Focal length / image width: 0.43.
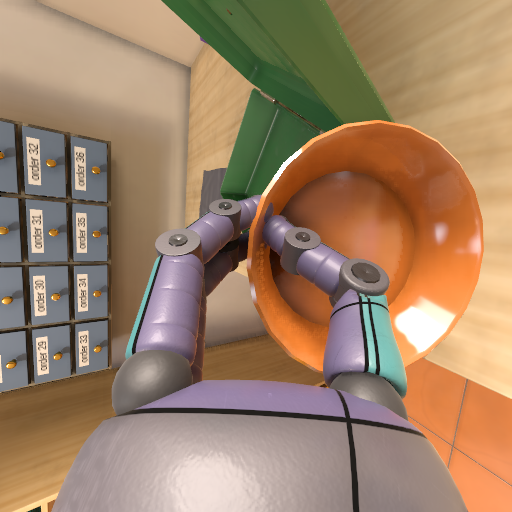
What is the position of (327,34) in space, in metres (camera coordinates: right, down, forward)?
(0.031, -0.097, 0.102)

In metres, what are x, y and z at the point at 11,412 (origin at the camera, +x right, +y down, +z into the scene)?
(-0.597, 0.382, 0.572)

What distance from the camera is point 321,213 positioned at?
107mm

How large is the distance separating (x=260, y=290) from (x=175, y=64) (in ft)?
3.004

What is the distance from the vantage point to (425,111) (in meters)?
0.196

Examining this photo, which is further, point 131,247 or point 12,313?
point 131,247

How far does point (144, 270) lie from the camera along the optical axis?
770mm

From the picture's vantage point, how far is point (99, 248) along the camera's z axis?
1.815 feet

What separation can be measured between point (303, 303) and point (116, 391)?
8.7 cm

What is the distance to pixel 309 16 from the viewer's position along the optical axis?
0.095 meters

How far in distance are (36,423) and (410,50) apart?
0.930 m

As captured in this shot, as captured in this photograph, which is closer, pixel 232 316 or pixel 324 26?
pixel 324 26

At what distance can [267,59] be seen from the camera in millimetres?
269

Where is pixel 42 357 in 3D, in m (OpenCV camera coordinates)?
(-0.481, 0.229, 0.528)

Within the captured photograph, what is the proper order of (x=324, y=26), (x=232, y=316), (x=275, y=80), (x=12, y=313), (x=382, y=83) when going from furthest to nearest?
1. (x=232, y=316)
2. (x=12, y=313)
3. (x=275, y=80)
4. (x=382, y=83)
5. (x=324, y=26)

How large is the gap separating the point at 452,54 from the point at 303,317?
235 millimetres

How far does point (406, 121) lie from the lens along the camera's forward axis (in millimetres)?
208

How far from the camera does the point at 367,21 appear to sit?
0.785 ft

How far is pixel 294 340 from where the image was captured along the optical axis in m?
0.094

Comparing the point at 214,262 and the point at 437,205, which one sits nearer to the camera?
the point at 214,262

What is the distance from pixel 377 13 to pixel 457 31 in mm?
92

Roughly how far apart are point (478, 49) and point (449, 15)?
4.2 cm

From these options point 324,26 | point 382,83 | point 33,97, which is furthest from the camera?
point 33,97
